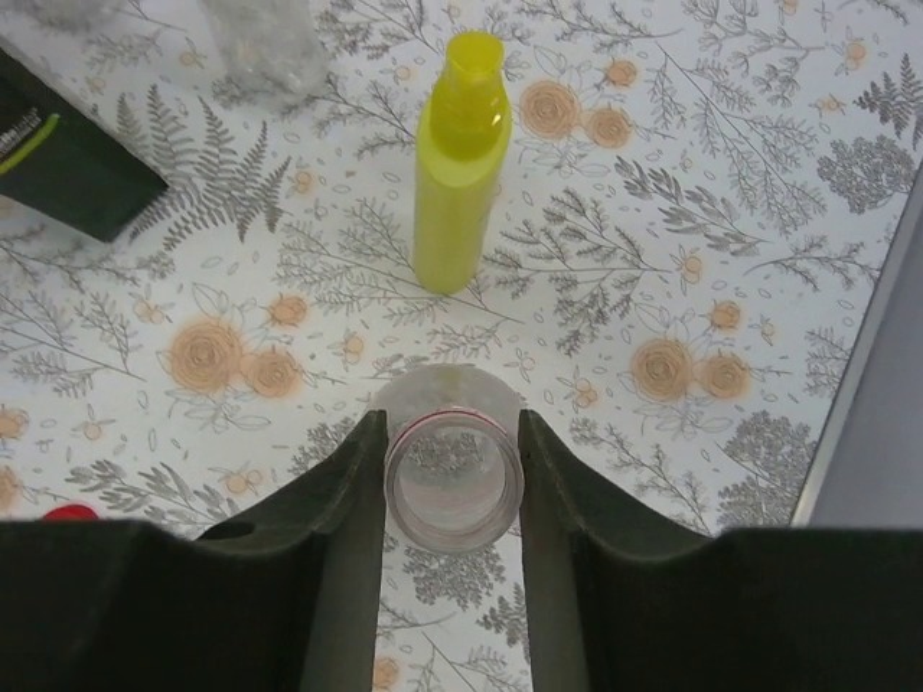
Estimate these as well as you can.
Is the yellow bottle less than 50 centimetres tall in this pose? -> Yep
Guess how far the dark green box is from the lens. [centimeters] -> 26.1
